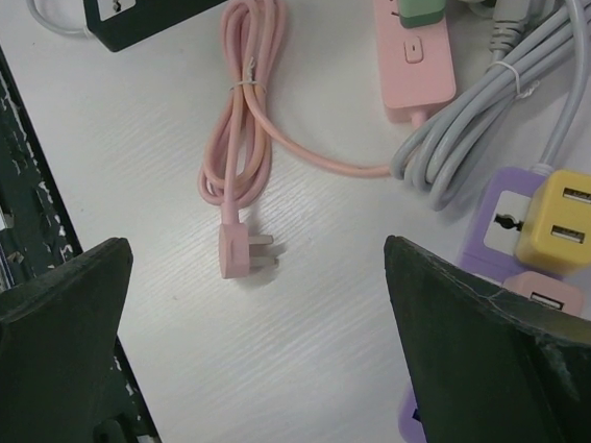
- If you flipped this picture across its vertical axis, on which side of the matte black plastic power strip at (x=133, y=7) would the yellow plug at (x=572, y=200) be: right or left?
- left
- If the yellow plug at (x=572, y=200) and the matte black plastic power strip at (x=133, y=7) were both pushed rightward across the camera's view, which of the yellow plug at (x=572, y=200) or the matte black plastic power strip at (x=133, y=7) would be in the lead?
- the yellow plug
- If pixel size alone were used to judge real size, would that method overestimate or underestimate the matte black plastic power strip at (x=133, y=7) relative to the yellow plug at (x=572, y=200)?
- underestimate
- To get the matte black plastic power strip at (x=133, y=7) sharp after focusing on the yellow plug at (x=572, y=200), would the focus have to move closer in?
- no
